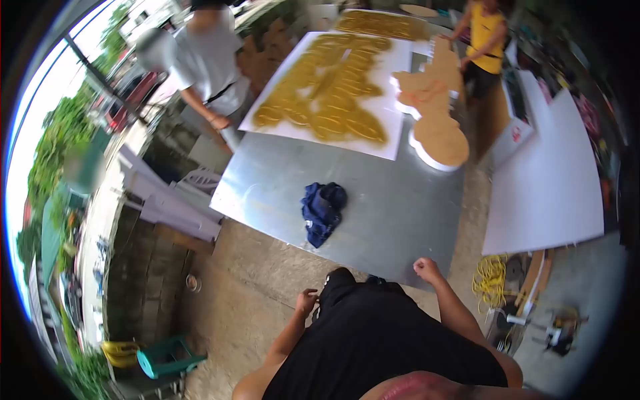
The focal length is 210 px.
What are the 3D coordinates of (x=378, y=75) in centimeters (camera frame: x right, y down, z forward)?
(36.7, -79.5, 111.2)

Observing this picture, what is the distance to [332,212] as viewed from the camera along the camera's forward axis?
82.6 centimetres

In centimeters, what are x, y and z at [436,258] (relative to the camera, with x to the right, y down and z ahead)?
(49.1, 25.8, 74.9)

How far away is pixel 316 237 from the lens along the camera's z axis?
835 millimetres

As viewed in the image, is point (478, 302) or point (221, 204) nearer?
point (221, 204)

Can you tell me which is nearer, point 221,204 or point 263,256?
point 221,204

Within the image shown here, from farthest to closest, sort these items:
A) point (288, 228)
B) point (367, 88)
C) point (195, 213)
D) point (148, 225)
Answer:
point (195, 213) > point (148, 225) > point (367, 88) > point (288, 228)

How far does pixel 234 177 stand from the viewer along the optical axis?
105.6 centimetres

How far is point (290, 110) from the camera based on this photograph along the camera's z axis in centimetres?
111.8

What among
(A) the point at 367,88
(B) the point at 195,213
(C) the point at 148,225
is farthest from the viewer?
(B) the point at 195,213

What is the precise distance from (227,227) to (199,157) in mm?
724

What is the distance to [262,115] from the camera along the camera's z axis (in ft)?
3.756

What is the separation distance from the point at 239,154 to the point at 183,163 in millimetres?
695

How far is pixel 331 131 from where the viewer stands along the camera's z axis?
102.5 centimetres

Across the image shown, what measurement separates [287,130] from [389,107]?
582 millimetres

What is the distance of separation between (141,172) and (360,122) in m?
1.503

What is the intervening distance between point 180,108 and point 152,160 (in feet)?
1.571

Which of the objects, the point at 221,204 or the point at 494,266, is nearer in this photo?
the point at 221,204

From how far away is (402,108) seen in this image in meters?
0.974

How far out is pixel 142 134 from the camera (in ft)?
3.490

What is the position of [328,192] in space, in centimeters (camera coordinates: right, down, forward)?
(2.9, -2.5, 82.7)

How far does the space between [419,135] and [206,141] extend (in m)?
1.613

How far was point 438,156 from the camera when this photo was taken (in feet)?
2.578
